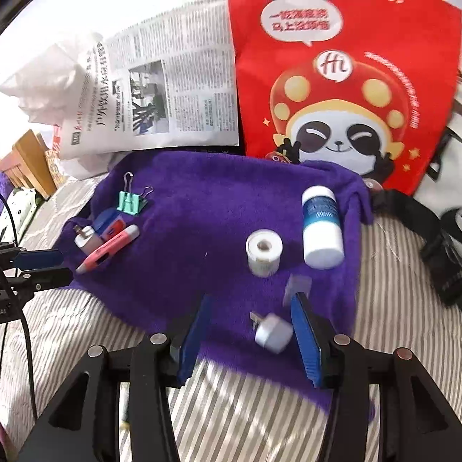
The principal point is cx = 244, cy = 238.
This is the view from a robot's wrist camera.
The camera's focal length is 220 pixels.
Operator: Provide the 3D position vector of the white bottle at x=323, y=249 in the camera's frame, axes x forward, y left, z up, in centimeters.
Robot: (17.0, -5.9, -0.6)
Operator: What is the position of the small white plug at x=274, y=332 expressed in the camera frame? Axes: x forward, y left, z up. Answer in centimeters.
Robot: (14.6, -1.7, -6.4)
Operator: In the camera's frame, with x forward, y left, z up, what is the (x, y, z) position of the white tape roll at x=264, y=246 in centimeters?
Robot: (18.4, -1.2, -0.4)
